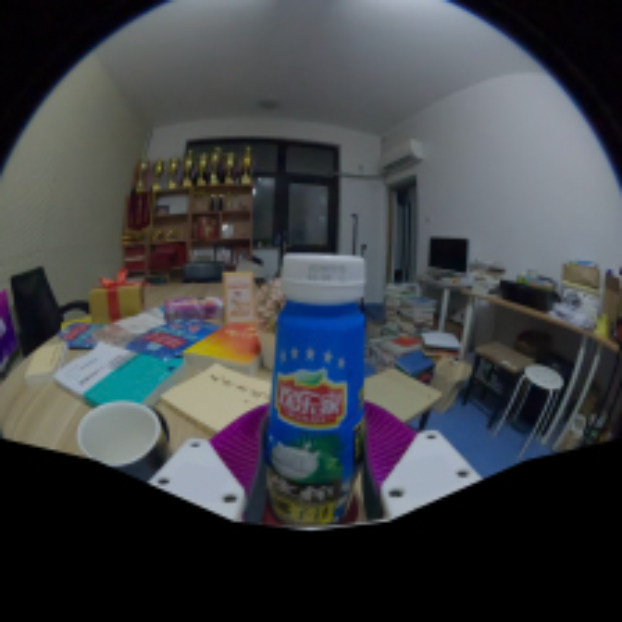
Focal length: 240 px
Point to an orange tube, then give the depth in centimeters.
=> not in this picture
